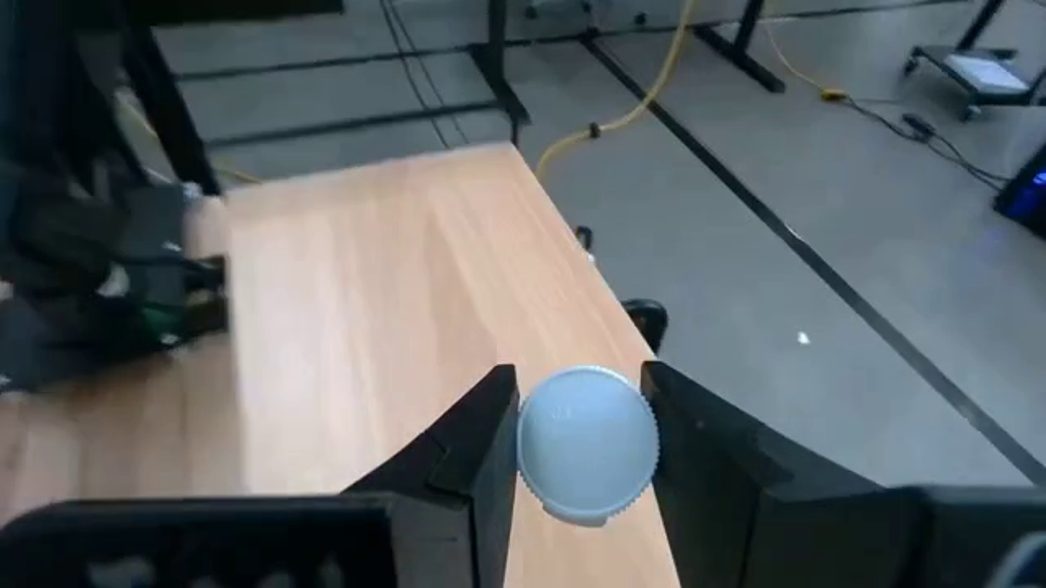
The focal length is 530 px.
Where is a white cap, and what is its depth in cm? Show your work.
Position in the image: (585, 433)
Opposite edges: (544, 382), (628, 503)
Apparent span = √((628 − 544)² + (503 − 382)²) = 147 px
Physical span ≈ 2.4 cm
Depth = focal length × physical span / apparent span = 530 × 2.4 / 147 = 8.7 cm
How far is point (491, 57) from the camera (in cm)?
253.7
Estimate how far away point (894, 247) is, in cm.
188.6
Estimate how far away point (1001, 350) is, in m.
1.60
